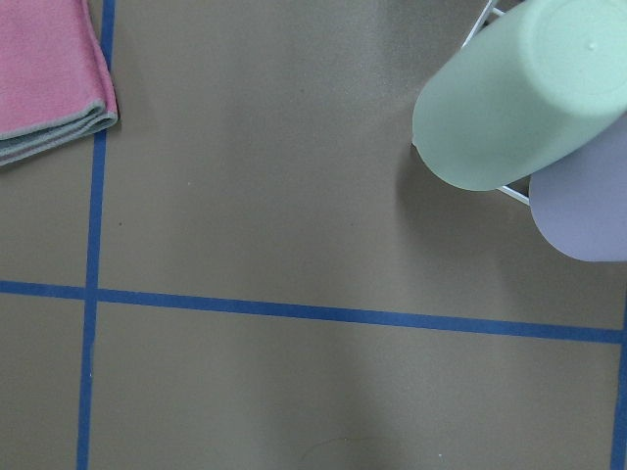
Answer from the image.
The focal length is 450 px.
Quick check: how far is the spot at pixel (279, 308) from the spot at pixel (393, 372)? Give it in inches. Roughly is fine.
4 in.
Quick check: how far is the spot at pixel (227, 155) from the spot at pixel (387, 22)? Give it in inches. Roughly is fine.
6 in.
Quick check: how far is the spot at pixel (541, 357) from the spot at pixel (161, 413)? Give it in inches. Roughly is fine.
11 in.
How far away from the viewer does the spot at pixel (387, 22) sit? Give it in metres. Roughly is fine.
0.33 m.
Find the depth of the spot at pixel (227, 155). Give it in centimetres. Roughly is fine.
34 cm.
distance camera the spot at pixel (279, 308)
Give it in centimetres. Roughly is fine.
34 cm.
